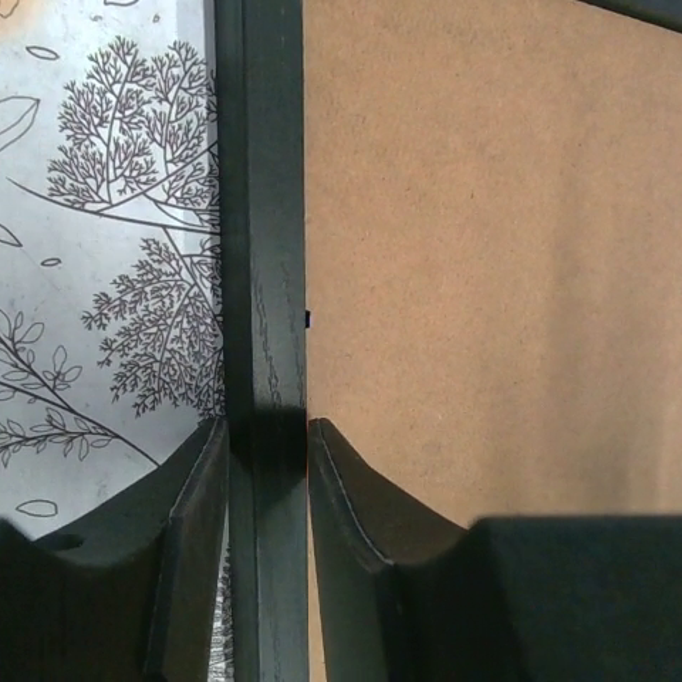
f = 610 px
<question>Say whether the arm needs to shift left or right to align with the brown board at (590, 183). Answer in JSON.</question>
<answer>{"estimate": "right"}</answer>
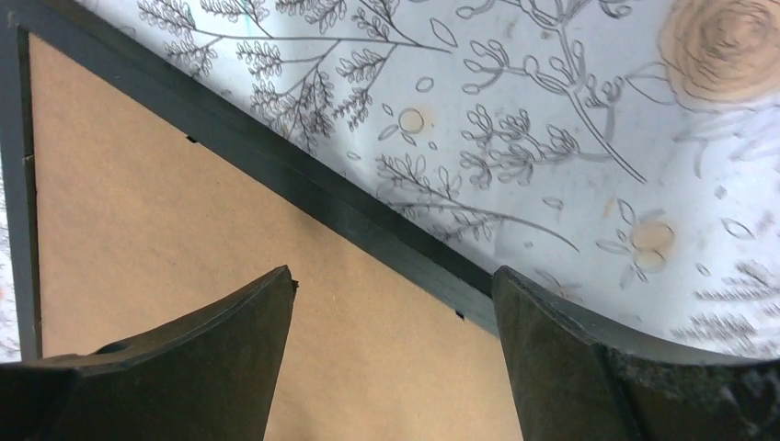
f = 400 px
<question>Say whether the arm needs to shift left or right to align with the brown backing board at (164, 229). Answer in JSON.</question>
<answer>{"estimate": "left"}</answer>
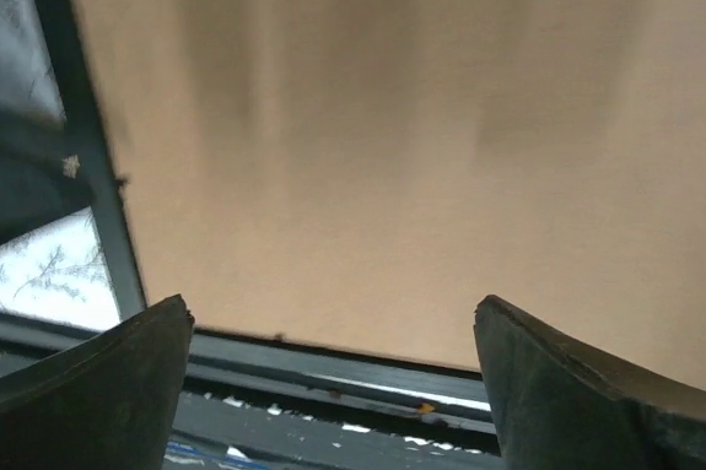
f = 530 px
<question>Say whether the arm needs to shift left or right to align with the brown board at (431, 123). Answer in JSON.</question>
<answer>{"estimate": "right"}</answer>
